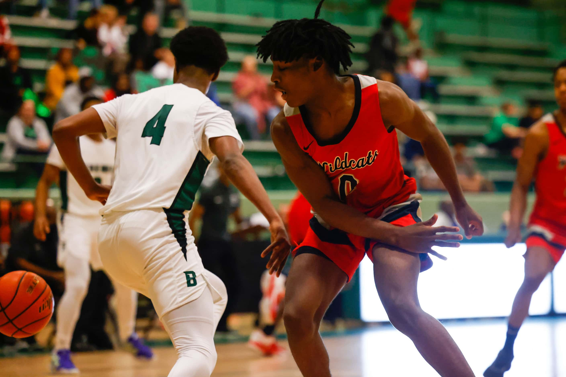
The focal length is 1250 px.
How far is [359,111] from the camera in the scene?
5.90m

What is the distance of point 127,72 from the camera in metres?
20.6

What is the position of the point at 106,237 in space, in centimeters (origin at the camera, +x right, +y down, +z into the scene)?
(-87, 24, 620)

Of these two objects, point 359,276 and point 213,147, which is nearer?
point 213,147

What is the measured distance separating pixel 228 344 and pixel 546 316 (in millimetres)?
5952

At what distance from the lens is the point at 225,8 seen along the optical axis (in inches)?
1121

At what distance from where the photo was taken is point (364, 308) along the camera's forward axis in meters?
16.9

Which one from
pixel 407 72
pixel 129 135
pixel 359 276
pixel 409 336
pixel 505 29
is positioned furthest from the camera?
pixel 505 29

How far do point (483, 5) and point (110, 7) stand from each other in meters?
15.1

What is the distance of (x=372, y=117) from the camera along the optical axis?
593 centimetres

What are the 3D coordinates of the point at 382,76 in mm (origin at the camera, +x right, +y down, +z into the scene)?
(1900, -2156, 24047)

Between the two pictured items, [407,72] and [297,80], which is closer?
[297,80]

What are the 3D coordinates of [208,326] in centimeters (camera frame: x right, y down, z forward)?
(-36, 66, 600)

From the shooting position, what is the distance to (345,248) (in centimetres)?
633

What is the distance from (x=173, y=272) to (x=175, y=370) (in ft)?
1.89

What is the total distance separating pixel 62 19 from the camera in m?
23.5

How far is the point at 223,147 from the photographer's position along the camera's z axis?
613 cm

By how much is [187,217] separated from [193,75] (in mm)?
849

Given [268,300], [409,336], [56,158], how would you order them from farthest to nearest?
[268,300] > [56,158] > [409,336]

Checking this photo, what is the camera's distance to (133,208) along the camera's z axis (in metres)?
6.12

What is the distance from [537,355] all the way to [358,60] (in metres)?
17.2

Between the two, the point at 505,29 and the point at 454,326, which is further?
the point at 505,29

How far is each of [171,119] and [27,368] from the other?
5.65 m
